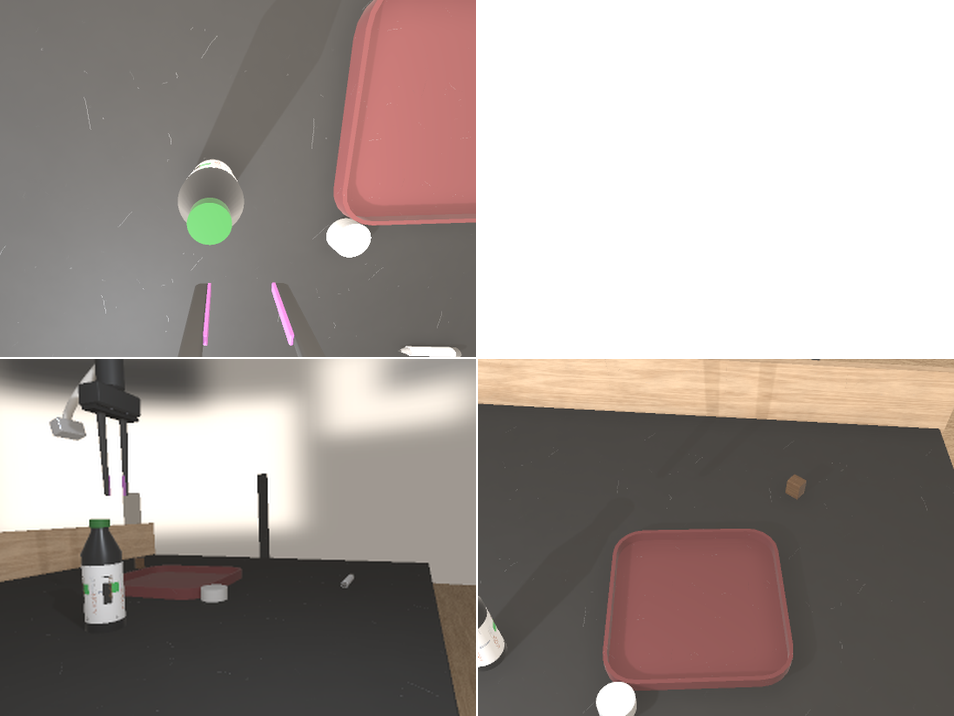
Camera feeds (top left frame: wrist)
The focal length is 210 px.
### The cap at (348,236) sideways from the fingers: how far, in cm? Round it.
Close to 18 cm right.

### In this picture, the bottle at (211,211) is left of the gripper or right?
Left, I think.

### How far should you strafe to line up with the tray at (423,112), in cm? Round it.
Estimate: 26 cm right.

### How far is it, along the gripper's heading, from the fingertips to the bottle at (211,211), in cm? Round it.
4 cm from the fingertips.

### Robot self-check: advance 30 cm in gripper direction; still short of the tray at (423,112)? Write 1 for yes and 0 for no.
0

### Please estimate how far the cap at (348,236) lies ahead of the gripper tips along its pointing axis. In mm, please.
185 mm from the fingertips.

